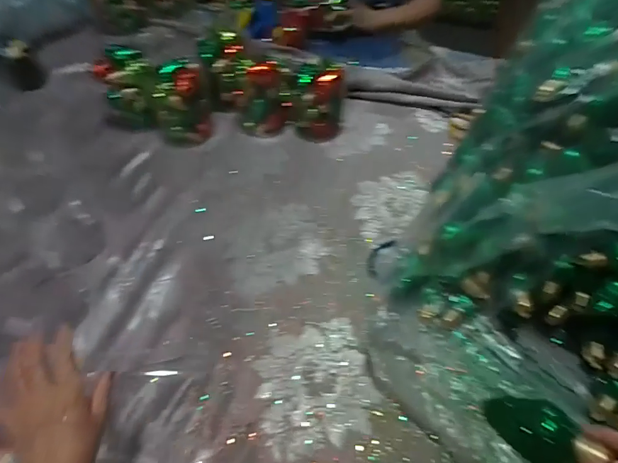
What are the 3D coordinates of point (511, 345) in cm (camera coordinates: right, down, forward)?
(32.3, 18.1, 61.8)

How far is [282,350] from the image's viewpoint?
0.61m

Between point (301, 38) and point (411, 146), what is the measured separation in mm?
530

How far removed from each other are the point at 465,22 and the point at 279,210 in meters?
2.12

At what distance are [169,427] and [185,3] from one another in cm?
115.0

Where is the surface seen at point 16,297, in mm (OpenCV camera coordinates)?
(-502, 113, 666)

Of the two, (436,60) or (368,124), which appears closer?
(368,124)

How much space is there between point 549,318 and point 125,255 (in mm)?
728

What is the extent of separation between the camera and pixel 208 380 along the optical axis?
57.8cm

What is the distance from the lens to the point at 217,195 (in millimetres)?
792

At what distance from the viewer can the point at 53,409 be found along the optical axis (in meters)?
0.35

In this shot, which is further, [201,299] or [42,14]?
[42,14]

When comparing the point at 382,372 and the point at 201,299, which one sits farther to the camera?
the point at 201,299

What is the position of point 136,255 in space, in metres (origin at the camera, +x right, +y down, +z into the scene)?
(-0.316, 0.043, 0.710)

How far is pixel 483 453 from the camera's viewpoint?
0.52m

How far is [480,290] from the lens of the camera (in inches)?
23.18

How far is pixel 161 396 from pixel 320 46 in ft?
3.49

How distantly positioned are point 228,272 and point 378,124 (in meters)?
0.49

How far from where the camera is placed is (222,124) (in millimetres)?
883

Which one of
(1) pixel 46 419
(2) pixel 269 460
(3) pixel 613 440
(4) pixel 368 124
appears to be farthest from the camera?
(4) pixel 368 124

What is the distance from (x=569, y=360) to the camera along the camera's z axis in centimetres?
59.5

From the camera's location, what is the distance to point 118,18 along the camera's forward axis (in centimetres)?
112.0

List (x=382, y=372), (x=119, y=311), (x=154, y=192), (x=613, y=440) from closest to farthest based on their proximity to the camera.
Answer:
(x=613, y=440) → (x=382, y=372) → (x=119, y=311) → (x=154, y=192)
